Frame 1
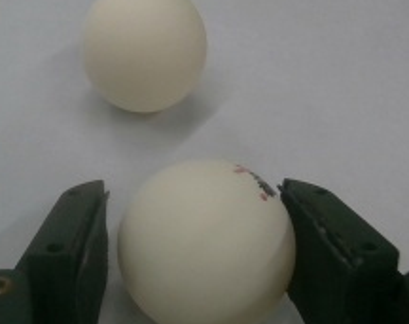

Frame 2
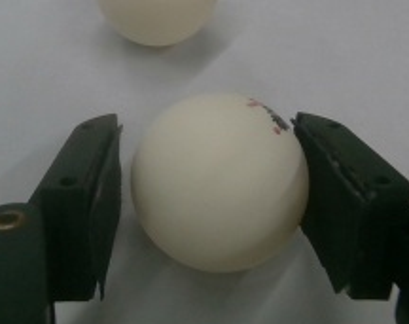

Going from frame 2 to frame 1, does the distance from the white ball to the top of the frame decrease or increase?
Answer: Increase.
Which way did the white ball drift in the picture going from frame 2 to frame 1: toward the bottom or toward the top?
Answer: Toward the bottom.
